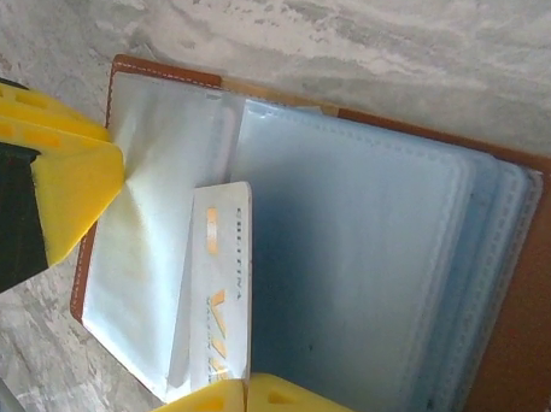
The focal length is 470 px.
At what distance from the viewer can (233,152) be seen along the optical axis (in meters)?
0.117

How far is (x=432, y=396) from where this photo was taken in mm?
86

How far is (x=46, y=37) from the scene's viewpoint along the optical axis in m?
0.208

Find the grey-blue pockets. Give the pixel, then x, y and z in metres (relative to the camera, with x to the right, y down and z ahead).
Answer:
[358, 259], at (0.016, 0.010, 0.092)

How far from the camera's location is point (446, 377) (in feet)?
0.282

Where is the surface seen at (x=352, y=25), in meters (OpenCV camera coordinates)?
(0.017, -0.039, 0.105)

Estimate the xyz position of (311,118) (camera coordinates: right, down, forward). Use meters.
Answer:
(0.007, -0.018, 0.100)

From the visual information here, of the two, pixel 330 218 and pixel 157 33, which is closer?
pixel 330 218

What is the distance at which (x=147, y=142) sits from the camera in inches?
5.69

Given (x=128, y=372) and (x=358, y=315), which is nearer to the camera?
(x=358, y=315)

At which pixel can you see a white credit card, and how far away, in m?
(220,283), 0.100 m

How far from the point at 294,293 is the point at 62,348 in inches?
6.39

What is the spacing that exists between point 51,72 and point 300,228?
16.3cm

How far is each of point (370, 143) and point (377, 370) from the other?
0.043 m

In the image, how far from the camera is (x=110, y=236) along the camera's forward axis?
160 millimetres

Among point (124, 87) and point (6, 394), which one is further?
point (6, 394)

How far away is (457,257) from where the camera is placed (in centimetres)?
8.2

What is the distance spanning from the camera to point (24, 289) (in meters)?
0.244

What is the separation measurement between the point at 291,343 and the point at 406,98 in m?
0.057
